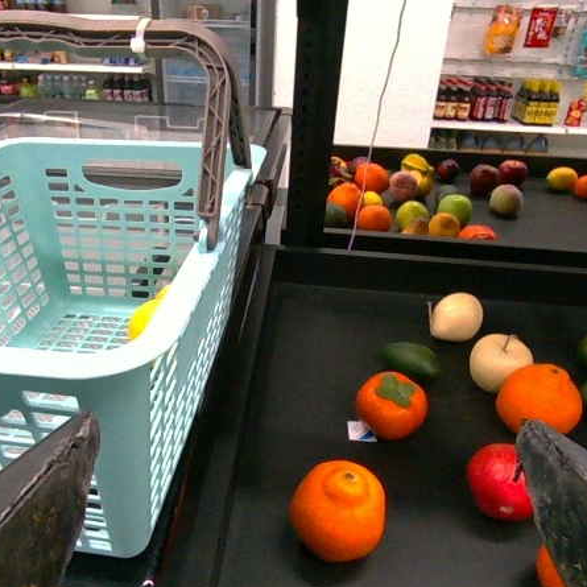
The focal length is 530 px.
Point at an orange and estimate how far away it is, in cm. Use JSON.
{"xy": [339, 507], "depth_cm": 48.2}
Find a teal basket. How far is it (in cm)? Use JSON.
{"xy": [38, 264], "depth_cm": 57.3}
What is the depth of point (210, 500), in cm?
49.9
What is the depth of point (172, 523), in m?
0.38
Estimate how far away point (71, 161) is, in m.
0.54
